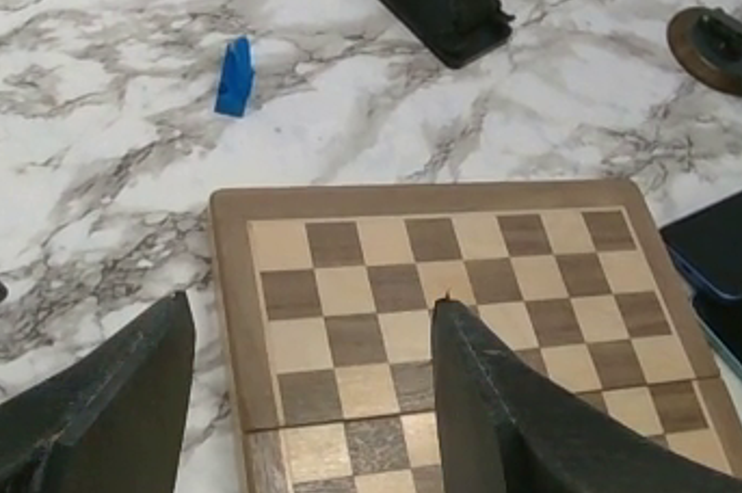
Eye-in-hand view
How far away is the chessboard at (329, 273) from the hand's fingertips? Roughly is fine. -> approximately 33cm
